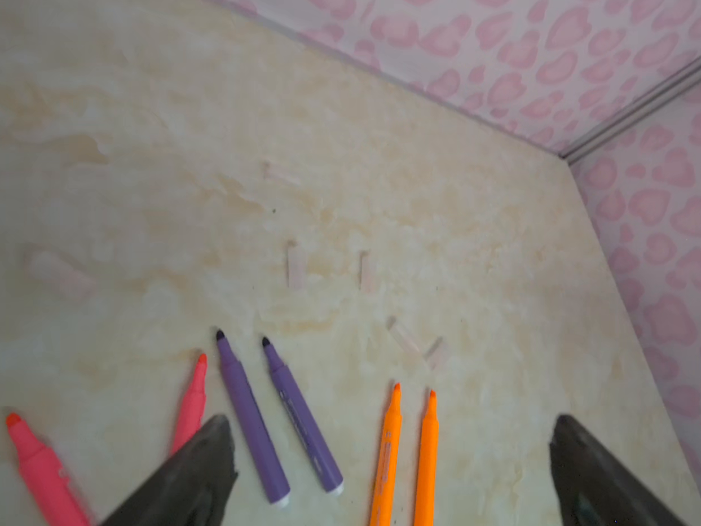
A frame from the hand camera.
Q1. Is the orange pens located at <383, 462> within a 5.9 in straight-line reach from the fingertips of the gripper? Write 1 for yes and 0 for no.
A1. 0

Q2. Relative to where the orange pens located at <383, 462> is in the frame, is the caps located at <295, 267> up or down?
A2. up

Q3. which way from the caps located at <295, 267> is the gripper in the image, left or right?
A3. right

